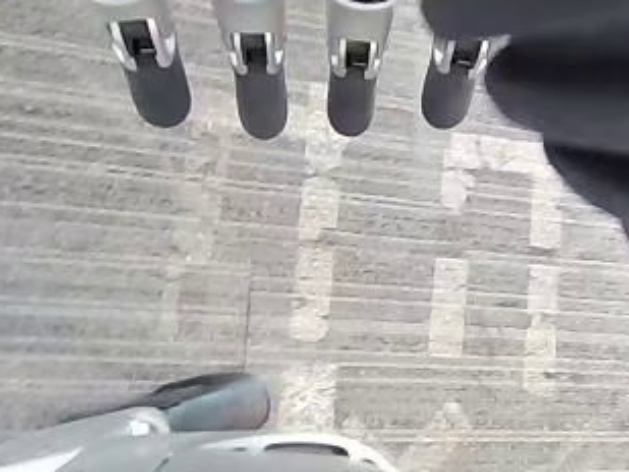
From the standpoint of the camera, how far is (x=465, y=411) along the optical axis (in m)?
0.66

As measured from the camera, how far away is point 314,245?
63.9cm

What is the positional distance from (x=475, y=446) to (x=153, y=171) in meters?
0.44

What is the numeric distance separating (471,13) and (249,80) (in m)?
0.11

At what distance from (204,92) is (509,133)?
1.105ft

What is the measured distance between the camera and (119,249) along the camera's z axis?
611 mm

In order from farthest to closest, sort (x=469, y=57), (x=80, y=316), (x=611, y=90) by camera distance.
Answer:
1. (x=80, y=316)
2. (x=469, y=57)
3. (x=611, y=90)

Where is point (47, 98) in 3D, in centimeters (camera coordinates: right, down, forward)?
(-24.5, -12.9, 60.4)

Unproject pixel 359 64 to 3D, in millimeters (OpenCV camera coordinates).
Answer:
(13, -49, 172)

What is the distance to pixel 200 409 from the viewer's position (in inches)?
22.60

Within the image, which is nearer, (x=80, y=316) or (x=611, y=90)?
(x=611, y=90)

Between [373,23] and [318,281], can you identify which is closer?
[373,23]

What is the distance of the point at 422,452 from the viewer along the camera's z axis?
2.136ft

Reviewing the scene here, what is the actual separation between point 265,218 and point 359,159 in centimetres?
11.6

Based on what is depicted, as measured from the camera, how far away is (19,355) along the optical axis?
1.957 feet

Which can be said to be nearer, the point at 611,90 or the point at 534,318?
the point at 611,90

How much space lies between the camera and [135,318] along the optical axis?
0.61 metres

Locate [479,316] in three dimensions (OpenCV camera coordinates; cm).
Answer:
(18.1, 8.8, 66.5)

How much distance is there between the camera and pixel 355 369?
2.107 feet

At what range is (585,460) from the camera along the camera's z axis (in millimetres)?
679

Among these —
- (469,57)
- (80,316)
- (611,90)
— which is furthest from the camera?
(80,316)

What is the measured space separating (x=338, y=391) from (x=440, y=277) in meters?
0.16

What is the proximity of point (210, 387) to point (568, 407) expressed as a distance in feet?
1.29
